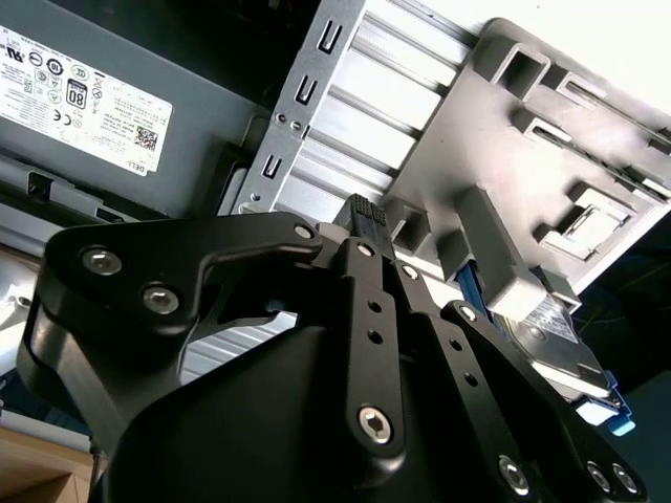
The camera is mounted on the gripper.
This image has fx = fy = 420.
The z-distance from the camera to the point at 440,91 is 0.331 m.
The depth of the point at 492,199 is 0.373 m.
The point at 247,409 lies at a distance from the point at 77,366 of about 0.031 m.
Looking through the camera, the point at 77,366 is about 0.069 m away.
